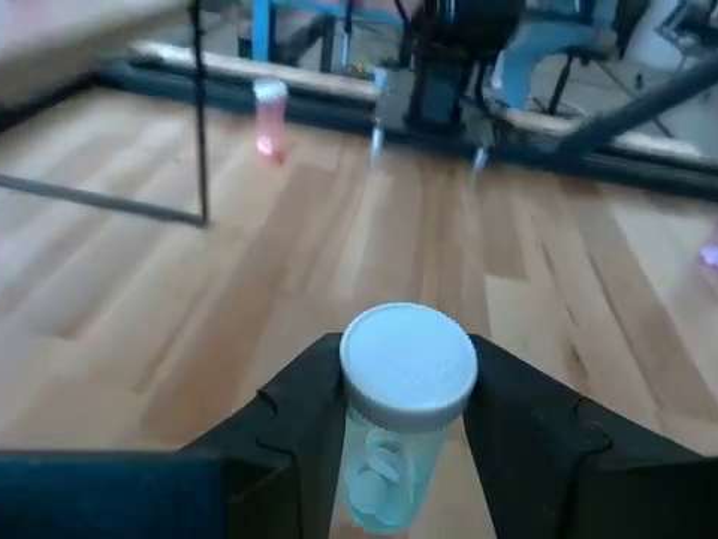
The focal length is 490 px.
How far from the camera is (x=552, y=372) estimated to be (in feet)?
0.919

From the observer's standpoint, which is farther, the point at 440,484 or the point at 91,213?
the point at 91,213

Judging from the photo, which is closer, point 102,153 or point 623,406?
point 623,406

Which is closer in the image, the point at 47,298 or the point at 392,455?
the point at 392,455

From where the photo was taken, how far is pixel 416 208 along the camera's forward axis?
40.9 centimetres

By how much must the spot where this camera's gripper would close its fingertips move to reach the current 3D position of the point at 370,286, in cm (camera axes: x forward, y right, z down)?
(21.1, -0.4, -0.9)

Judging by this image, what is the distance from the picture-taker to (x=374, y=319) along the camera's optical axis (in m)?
0.097

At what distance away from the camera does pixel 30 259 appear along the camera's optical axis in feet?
0.975

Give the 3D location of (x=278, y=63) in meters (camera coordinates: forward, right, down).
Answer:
(1.671, -0.275, -0.708)

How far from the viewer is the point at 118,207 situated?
35.4cm

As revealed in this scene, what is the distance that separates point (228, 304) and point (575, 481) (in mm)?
253

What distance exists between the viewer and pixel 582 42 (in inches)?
16.41

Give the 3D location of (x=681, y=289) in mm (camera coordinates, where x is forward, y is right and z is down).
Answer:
(364, 247, 16)

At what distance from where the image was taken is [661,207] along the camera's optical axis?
0.477 metres

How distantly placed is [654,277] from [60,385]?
15.85 inches

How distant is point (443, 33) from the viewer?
44.9cm

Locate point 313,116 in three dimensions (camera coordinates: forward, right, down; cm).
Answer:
(51.1, -4.8, -16.1)

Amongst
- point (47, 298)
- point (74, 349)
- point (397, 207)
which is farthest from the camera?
point (397, 207)

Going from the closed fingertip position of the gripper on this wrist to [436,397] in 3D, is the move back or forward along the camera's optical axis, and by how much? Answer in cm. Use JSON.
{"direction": "back", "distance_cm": 2.5}

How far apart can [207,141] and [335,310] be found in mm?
252

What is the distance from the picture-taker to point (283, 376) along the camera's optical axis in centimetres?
8.1

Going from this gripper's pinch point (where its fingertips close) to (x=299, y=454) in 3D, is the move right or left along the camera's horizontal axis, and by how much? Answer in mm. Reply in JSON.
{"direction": "left", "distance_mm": 19}

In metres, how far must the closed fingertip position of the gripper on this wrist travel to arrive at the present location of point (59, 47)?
0.169

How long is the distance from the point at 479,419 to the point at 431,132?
439mm

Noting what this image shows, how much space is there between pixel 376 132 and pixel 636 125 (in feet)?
0.837

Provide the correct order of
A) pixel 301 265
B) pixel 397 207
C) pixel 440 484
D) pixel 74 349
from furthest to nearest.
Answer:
pixel 397 207, pixel 301 265, pixel 74 349, pixel 440 484

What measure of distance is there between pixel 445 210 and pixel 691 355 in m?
0.207
